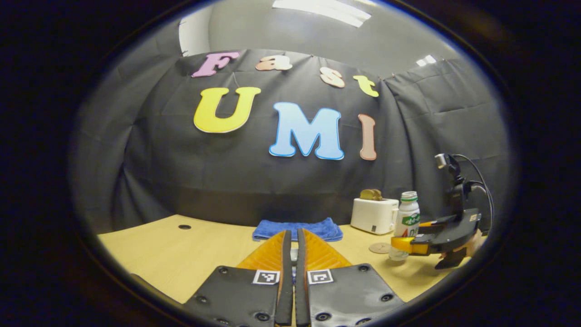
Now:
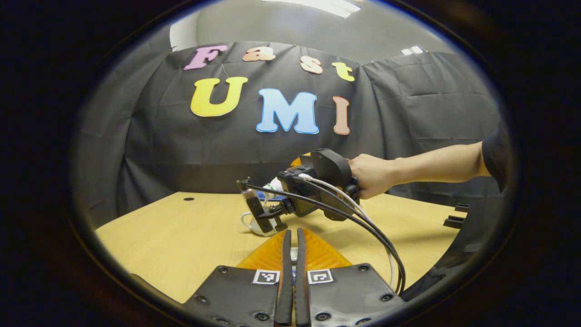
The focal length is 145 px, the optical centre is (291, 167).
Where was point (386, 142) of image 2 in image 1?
[414, 168]
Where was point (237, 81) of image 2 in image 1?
[248, 91]
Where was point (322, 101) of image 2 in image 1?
[347, 120]
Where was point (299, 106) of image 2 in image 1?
[321, 126]
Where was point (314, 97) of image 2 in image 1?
[337, 115]
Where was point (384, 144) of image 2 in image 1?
[413, 170]
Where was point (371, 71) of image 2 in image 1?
[393, 85]
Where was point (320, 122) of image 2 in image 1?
[345, 145]
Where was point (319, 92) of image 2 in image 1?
[343, 109]
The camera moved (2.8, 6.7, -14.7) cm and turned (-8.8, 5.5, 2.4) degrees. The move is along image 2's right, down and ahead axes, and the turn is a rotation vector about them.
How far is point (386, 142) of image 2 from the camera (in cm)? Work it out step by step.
Match in image 1: (414, 168)
Lens distortion: too large to triangulate
Estimated depth ≈ 91.6 cm
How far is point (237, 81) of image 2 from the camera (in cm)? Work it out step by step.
Match in image 1: (248, 91)
Lens distortion: too large to triangulate
Estimated depth ≈ 73.8 cm
